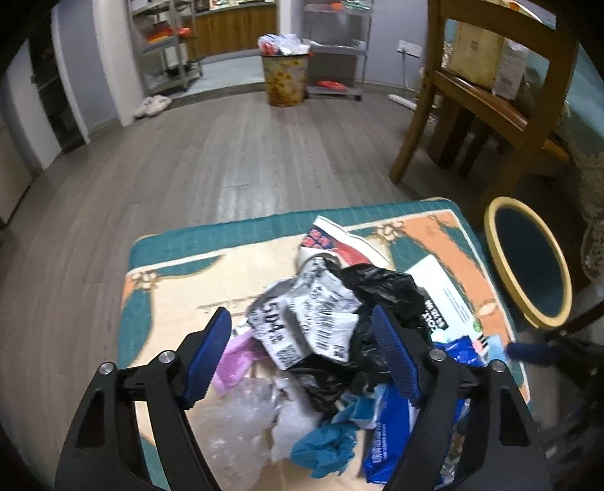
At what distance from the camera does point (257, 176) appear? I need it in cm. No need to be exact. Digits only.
70

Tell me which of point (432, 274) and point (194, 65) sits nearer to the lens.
point (432, 274)

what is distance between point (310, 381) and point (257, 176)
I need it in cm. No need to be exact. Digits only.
66

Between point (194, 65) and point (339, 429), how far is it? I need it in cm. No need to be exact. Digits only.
256

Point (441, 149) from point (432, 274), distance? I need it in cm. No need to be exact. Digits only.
78

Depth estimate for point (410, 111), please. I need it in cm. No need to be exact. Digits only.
110

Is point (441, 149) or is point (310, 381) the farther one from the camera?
point (441, 149)

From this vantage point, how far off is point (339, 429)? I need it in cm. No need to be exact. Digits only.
14

